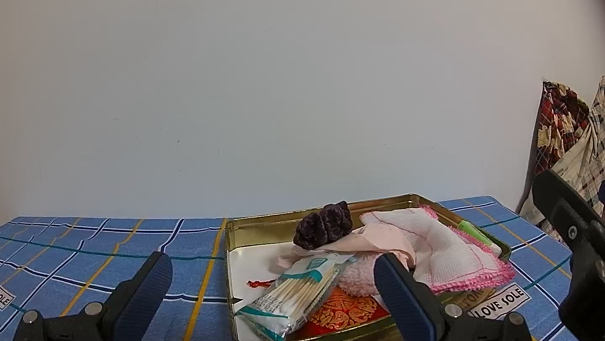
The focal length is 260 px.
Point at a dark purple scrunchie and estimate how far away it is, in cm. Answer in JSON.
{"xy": [323, 226], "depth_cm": 20.8}
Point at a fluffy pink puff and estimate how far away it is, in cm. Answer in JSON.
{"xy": [357, 275], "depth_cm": 19.4}
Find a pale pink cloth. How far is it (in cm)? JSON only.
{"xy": [370, 243], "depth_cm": 20.0}
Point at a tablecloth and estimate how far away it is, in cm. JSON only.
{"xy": [79, 261], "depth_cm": 28.9}
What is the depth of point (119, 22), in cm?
33.8
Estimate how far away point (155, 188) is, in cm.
41.9
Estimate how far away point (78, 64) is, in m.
0.36
